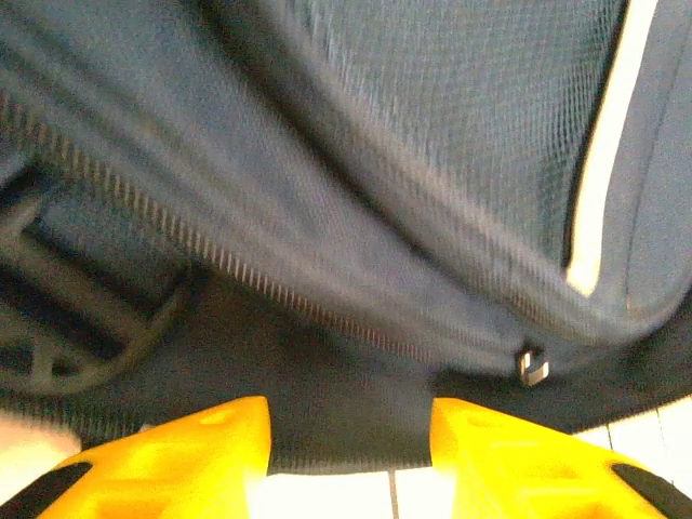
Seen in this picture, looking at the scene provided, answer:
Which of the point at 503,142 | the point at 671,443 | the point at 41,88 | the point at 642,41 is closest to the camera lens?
the point at 41,88

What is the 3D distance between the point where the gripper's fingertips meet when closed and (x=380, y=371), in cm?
1.3

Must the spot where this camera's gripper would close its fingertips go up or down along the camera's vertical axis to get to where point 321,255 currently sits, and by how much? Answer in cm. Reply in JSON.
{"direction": "up", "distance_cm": 3.5}

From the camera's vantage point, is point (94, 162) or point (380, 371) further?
point (380, 371)

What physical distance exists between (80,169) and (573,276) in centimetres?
9.4

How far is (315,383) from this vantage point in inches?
3.84

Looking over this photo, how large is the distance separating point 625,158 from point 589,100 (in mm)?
17

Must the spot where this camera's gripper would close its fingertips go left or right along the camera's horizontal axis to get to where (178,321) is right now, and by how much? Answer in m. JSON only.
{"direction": "left", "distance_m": 0.035}

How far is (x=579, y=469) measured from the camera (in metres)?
0.06

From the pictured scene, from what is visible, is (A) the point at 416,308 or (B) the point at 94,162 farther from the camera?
(A) the point at 416,308

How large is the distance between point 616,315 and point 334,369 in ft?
0.22

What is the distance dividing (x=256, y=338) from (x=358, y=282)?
0.03 m

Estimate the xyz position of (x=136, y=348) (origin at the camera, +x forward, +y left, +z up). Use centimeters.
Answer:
(8.0, 3.9, -1.6)

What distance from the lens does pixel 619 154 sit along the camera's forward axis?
100 millimetres

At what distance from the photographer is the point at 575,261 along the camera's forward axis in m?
0.09

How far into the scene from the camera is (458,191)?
74 millimetres

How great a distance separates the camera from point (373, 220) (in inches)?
2.99

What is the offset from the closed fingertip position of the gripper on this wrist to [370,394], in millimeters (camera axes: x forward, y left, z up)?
(7, -5, 3)

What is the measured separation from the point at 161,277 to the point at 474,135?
0.212 feet

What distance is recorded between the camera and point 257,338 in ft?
0.31

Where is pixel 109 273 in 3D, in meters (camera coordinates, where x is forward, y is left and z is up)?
(0.077, 0.043, -0.002)

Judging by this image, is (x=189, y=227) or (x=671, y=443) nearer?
(x=189, y=227)

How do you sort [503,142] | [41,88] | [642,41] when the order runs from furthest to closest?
[642,41] → [503,142] → [41,88]

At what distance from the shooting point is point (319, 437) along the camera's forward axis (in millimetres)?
98

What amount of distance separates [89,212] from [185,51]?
3.3cm

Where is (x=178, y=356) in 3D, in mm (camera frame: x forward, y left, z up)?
(88, 34, -19)

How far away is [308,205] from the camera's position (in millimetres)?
73
